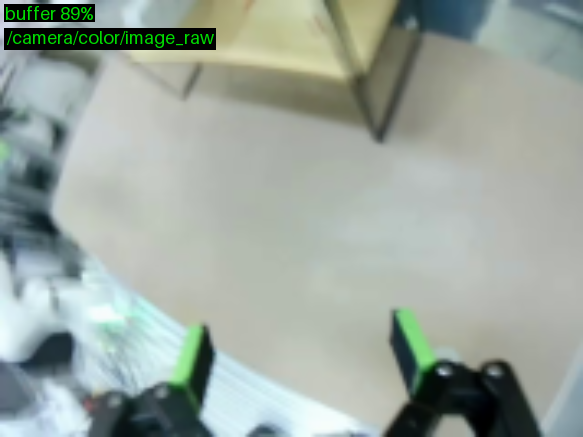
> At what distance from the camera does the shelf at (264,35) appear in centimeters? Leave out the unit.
35.5
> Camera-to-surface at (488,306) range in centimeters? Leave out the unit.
35.9
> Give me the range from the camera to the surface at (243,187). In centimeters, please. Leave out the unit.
53.0
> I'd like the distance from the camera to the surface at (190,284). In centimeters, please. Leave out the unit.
55.1
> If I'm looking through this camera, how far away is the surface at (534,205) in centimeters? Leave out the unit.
34.9
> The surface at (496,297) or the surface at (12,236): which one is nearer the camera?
surface at (496,297)
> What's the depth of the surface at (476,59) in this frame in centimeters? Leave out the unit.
40.0
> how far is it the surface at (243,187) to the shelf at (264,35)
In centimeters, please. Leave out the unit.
24.7
